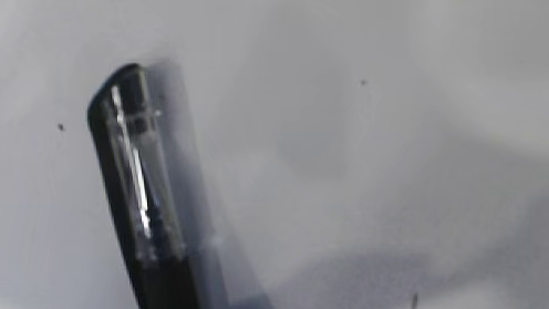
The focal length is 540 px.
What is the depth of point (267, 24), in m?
0.10
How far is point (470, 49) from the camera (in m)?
0.10
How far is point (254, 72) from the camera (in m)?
0.10
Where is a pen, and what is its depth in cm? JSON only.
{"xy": [122, 114], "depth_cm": 10.1}
